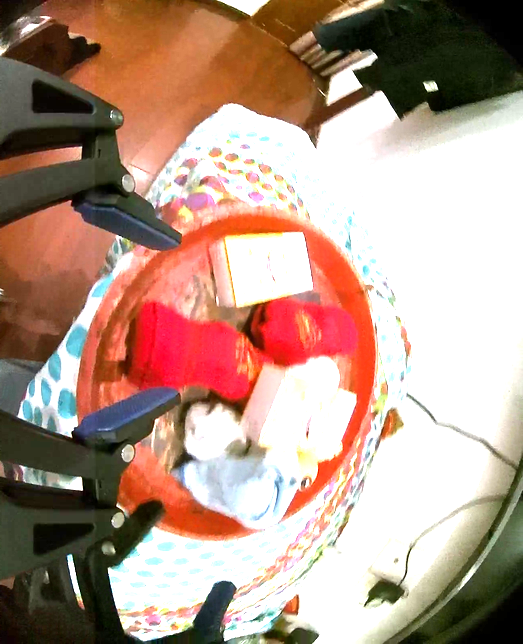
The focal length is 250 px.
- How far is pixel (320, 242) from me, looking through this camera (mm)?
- 230mm
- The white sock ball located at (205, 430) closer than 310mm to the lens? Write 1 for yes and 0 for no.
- 1
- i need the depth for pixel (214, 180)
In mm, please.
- 216mm
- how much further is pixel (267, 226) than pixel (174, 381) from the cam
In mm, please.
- 61mm
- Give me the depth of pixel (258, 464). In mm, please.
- 150mm
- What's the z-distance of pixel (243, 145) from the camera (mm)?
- 351mm
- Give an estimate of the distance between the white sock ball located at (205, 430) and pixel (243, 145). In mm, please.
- 424mm
